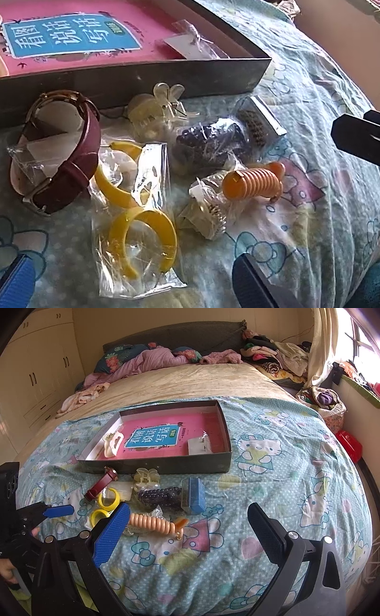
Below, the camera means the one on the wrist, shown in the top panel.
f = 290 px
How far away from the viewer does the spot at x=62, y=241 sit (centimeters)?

Approx. 12.6 centimeters

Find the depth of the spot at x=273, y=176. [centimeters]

Approx. 19.3 centimeters

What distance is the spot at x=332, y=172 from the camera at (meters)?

Approx. 0.254 meters

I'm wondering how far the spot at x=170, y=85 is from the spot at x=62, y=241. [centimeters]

Approx. 13.6 centimeters

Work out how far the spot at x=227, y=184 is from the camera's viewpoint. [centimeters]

Approx. 16.3 centimeters

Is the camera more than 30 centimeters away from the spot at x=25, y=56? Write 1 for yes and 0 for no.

0

